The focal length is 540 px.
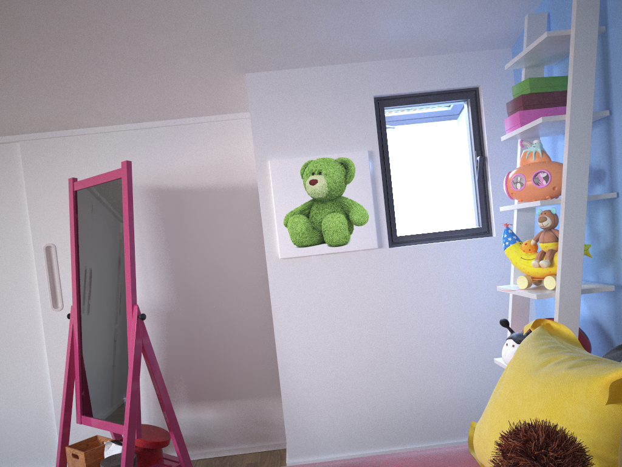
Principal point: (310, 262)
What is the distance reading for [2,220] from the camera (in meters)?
2.76

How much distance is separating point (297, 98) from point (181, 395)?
1601 millimetres

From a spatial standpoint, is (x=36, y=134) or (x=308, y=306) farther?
(x=36, y=134)

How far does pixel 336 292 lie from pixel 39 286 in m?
1.54

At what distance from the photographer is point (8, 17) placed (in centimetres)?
188

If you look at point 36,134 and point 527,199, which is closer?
point 527,199

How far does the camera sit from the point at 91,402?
7.95 feet

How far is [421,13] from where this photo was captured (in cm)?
211

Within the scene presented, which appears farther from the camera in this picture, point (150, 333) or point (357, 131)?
point (150, 333)

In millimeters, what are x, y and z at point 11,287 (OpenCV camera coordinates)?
(-1544, 124, 2770)

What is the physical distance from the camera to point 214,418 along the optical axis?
2818 mm

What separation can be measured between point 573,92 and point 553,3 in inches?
21.8

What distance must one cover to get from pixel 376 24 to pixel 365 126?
436 millimetres

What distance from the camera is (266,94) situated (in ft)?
7.89

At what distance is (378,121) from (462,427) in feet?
4.81

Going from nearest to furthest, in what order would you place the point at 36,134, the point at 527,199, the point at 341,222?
the point at 527,199
the point at 341,222
the point at 36,134

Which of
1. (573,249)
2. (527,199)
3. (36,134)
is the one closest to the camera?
(573,249)

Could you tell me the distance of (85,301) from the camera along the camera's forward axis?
245 cm

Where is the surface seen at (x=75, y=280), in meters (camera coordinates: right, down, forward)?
(-1.09, 0.08, 2.49)

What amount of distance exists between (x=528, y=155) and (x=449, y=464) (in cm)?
114

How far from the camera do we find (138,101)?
8.30 feet

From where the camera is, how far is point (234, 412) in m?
2.82

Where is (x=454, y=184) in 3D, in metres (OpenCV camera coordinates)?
(0.67, -0.37, 2.52)
